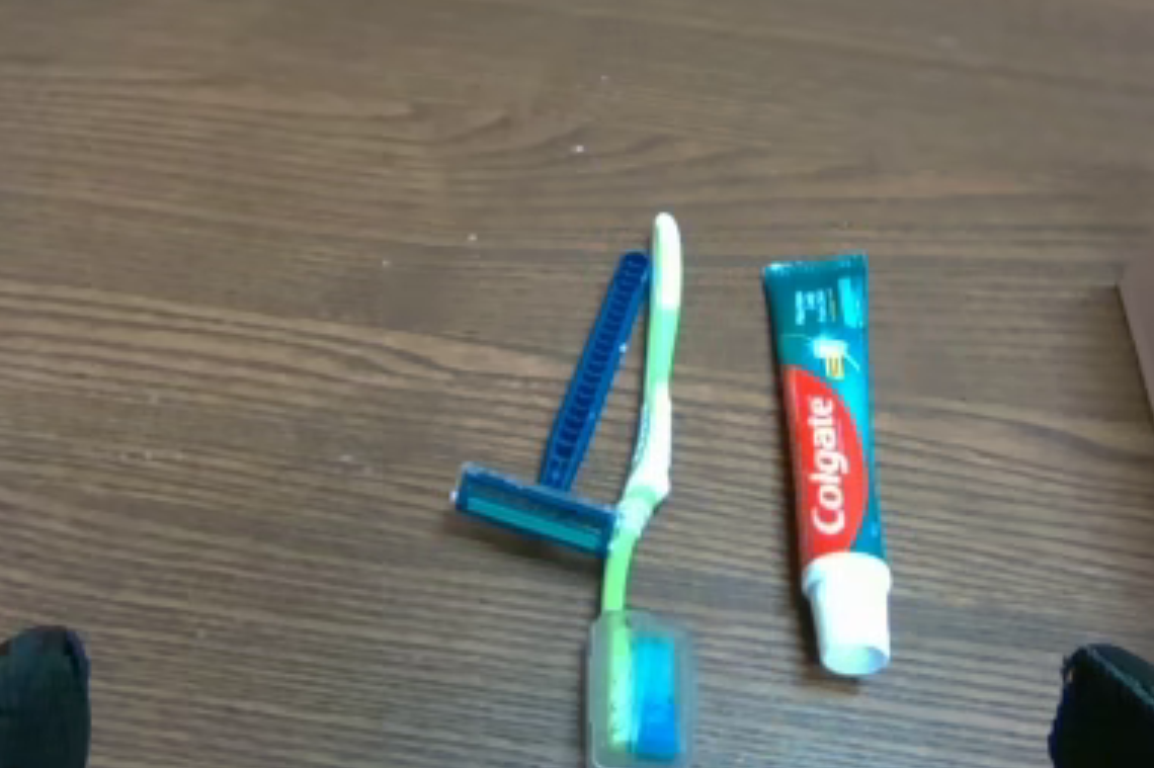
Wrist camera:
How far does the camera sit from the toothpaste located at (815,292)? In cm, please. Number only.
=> 31.5
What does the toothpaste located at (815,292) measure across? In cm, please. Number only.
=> 2.2
